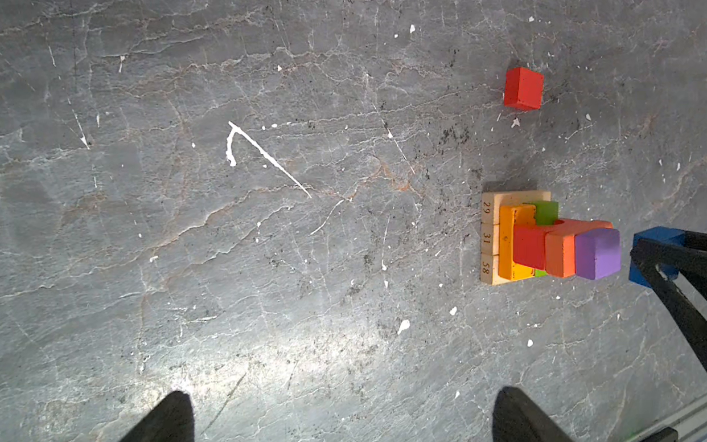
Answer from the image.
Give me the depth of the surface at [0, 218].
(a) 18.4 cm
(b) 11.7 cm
(a)
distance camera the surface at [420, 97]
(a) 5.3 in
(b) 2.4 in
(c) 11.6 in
(c)
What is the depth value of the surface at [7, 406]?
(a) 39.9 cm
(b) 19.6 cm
(b)
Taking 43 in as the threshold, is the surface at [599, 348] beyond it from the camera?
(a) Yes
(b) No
(b)
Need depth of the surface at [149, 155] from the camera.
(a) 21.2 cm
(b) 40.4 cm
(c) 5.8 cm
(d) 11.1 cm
(a)
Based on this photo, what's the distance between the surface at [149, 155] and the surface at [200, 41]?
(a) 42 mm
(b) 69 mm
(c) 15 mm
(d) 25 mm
(b)
